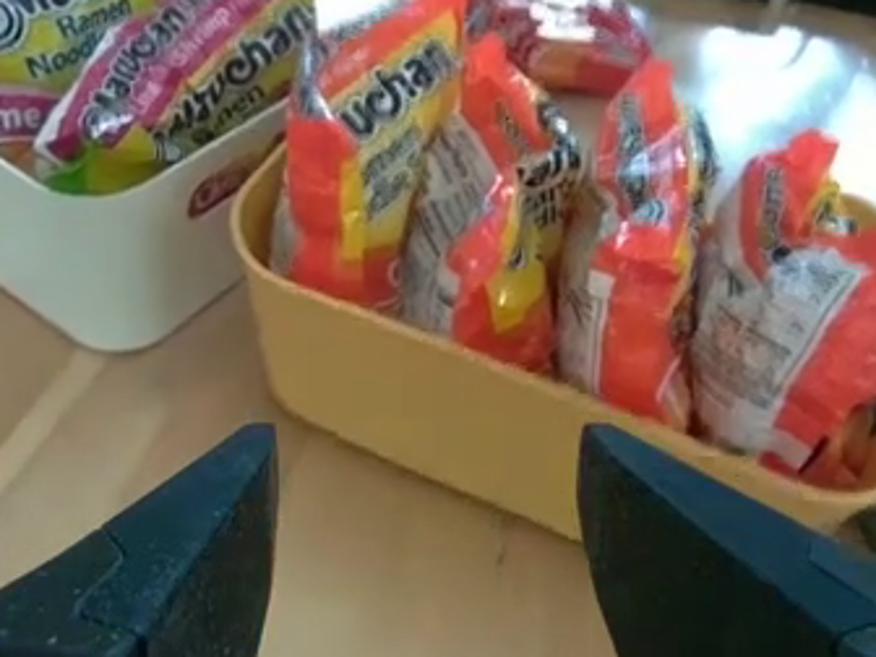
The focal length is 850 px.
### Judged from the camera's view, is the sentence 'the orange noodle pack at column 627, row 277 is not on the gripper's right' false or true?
false

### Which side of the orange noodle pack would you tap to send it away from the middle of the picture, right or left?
left

